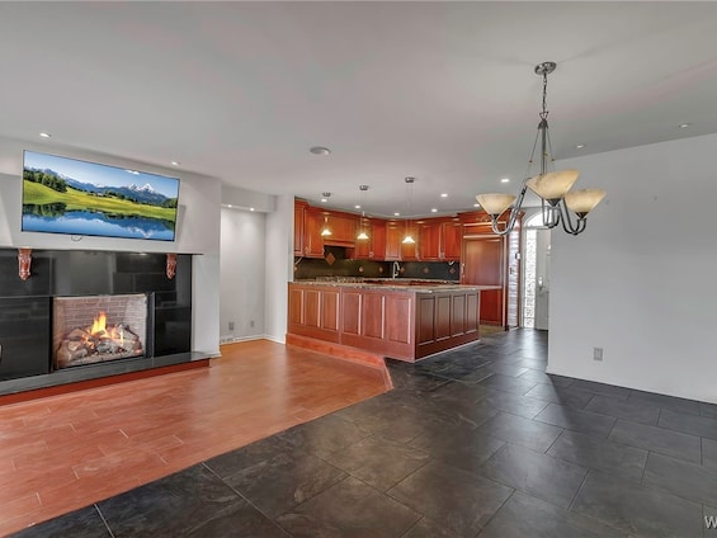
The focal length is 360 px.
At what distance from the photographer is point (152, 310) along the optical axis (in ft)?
15.5

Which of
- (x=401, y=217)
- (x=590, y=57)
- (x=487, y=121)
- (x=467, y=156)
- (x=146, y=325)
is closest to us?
(x=590, y=57)

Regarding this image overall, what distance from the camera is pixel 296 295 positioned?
20.2 ft

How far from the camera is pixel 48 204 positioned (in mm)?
3800

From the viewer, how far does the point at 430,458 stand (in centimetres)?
227

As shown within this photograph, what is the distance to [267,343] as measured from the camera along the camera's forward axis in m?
6.30

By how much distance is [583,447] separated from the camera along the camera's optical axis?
2354mm

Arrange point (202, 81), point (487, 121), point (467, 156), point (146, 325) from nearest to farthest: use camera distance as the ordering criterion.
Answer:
point (202, 81)
point (487, 121)
point (467, 156)
point (146, 325)

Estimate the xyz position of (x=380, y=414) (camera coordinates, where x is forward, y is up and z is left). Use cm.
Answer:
(296, -121, -19)

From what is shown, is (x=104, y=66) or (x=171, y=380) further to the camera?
(x=171, y=380)

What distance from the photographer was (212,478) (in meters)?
2.13

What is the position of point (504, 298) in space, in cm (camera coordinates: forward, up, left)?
(710, -60, -298)

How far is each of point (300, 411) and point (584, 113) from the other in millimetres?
3418

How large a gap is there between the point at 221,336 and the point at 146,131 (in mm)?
3717

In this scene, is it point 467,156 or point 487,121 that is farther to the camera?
point 467,156

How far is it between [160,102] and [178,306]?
2.95 metres

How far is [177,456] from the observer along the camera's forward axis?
2497 millimetres

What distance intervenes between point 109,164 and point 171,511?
150 inches

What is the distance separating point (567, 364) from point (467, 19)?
3604mm

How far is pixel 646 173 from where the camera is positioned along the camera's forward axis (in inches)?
132

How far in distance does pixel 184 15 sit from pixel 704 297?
442cm

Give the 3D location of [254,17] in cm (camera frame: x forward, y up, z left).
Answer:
(177, 123, 50)

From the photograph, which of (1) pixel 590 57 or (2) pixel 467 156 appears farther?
(2) pixel 467 156
